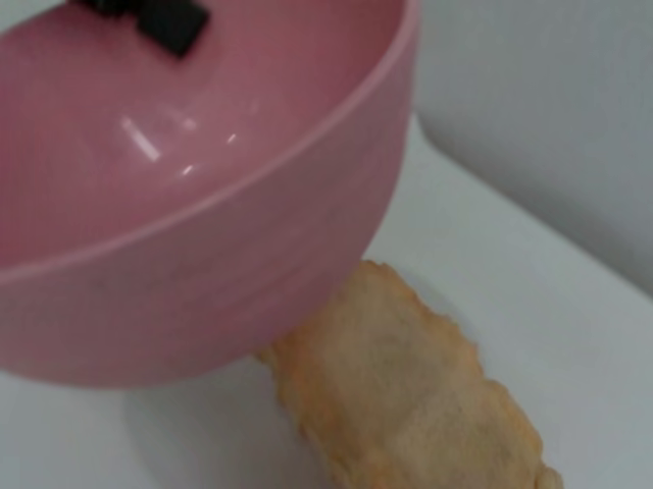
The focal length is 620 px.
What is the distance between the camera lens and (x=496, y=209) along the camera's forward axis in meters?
0.375

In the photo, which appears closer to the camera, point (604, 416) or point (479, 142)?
point (604, 416)

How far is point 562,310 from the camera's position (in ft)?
1.041

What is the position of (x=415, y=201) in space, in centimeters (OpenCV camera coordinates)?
(5.0, -2.7, 37.6)

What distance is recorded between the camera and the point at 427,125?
469 millimetres

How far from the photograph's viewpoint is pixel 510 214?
37.2 cm

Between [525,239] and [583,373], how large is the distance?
0.302ft

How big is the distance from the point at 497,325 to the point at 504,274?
38 mm

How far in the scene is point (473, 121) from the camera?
1.432ft

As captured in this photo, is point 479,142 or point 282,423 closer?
point 282,423

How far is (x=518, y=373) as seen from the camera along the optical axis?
0.932ft

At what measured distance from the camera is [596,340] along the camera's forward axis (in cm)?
30.4

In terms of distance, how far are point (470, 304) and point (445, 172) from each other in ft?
0.374

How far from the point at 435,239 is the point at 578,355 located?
0.097m

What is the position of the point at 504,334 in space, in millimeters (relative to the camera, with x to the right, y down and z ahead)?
(83, 43, 301)

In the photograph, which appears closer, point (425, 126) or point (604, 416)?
point (604, 416)

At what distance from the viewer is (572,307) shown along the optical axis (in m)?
0.320
